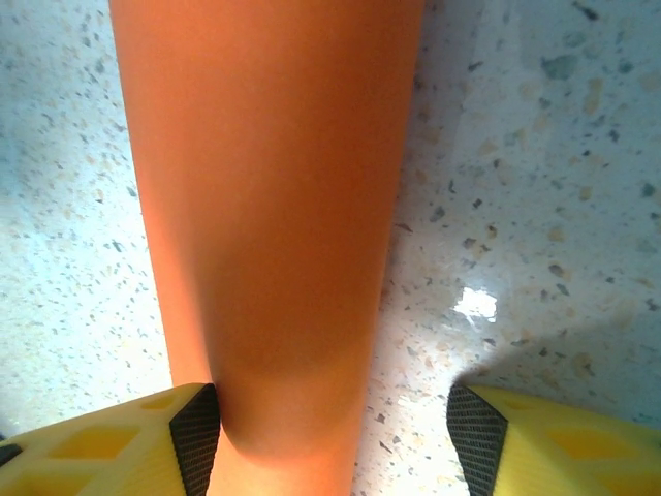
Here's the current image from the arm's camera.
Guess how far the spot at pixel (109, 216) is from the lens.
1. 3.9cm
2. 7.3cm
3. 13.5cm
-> 3
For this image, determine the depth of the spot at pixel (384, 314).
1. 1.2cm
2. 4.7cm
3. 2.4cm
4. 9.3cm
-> 4
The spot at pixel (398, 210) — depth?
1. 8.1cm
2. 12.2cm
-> 1
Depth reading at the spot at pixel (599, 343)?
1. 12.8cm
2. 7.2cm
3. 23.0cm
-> 2
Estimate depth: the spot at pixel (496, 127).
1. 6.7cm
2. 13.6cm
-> 1
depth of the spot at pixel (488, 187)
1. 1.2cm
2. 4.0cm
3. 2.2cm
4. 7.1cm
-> 4
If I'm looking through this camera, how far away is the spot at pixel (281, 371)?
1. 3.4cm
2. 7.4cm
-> 2
